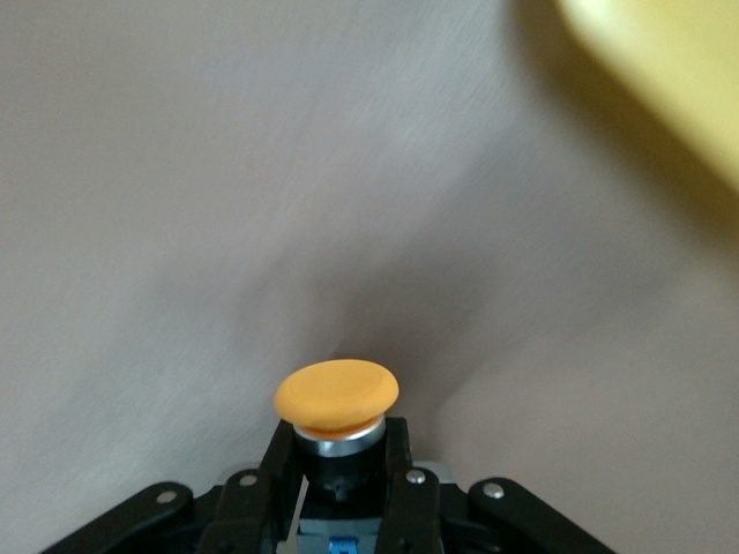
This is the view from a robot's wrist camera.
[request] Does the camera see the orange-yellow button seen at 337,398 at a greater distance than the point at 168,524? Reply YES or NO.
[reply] YES
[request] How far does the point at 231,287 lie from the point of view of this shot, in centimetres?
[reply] 17.0 cm
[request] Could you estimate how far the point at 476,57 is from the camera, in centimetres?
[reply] 15.5 cm
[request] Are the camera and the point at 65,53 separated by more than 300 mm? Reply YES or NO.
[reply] NO
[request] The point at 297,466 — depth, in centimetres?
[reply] 14.6 cm
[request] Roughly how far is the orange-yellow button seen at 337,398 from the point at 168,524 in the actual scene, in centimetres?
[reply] 5.2 cm
